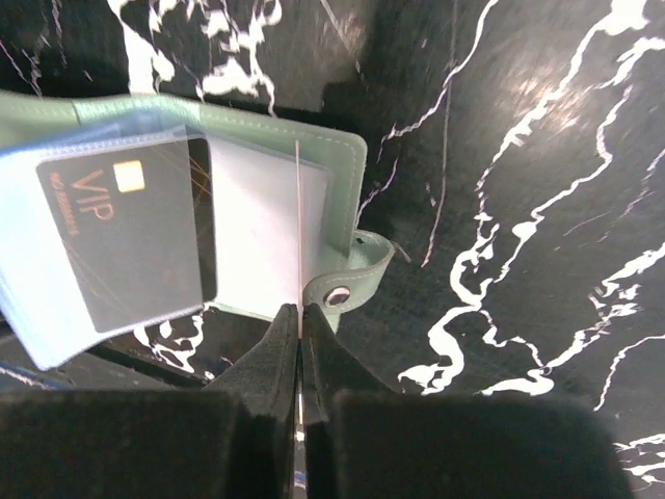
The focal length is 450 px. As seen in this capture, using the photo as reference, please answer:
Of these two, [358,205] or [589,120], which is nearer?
[589,120]

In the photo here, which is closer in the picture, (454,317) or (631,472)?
(454,317)

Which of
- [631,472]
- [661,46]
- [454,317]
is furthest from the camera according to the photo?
[631,472]

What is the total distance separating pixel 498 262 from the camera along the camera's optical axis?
173 mm

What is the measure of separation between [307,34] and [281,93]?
0.020 metres

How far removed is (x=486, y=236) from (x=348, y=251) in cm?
5.0

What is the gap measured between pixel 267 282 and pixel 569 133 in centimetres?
12.7

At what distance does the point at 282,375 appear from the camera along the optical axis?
0.280ft

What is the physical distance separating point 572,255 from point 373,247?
0.229 ft

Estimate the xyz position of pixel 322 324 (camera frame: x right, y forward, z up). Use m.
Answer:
(-0.003, 0.119, -0.020)

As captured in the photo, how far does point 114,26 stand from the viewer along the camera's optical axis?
141 millimetres

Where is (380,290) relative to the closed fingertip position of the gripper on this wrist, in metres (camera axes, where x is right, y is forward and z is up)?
(0.031, 0.045, 0.003)

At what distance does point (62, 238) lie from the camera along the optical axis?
5.78 inches

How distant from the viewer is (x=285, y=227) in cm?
17.8

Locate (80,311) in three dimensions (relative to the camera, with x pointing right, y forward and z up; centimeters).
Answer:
(-9.7, 16.6, -2.4)

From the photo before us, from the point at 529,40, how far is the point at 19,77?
6.82 inches

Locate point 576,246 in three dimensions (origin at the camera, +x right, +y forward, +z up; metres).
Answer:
(0.085, 0.161, 0.001)

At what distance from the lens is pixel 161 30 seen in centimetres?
13.9

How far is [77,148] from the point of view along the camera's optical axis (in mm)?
134

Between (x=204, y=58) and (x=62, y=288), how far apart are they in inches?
3.75

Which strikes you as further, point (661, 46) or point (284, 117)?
point (284, 117)

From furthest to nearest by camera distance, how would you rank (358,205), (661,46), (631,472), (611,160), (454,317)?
(631,472) > (454,317) > (358,205) > (611,160) > (661,46)

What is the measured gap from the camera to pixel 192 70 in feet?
0.479

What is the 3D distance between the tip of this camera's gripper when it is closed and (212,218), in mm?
57

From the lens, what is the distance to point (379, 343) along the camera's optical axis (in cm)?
21.8

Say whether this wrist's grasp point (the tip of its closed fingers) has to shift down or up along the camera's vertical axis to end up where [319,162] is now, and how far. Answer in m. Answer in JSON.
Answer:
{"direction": "up", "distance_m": 0.051}

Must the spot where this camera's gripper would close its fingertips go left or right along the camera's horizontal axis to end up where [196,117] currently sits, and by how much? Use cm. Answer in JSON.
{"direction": "left", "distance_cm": 3.7}
